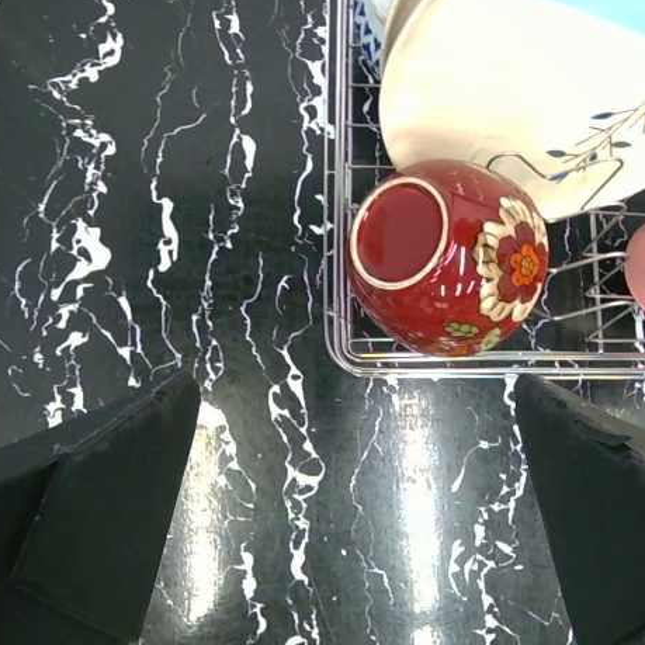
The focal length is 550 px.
Would someone who claims the dish rack at (586, 329) lies right of the image centre be mistaken?
Answer:
no
If this image were projected onto a see-through screen, is the dish rack at (586, 329) on the left or right for viewers on the projector's side?
Answer:
right
